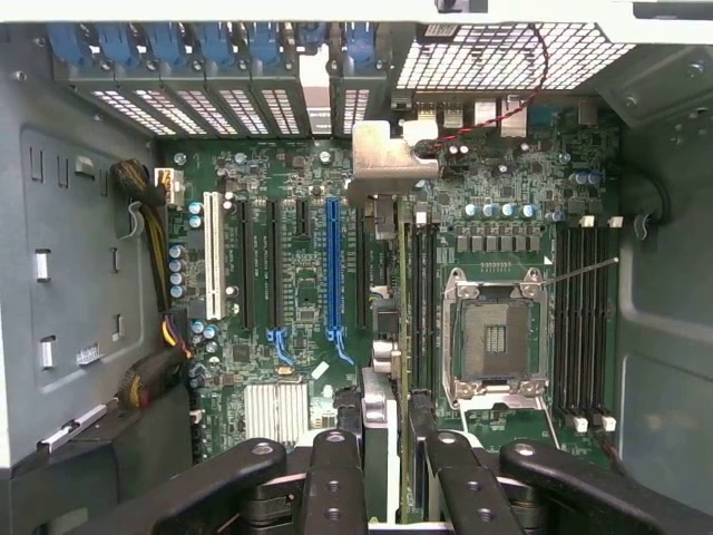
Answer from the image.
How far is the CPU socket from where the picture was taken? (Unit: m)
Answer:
0.31
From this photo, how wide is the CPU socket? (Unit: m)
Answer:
0.08
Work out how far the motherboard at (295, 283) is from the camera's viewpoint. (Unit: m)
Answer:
0.31
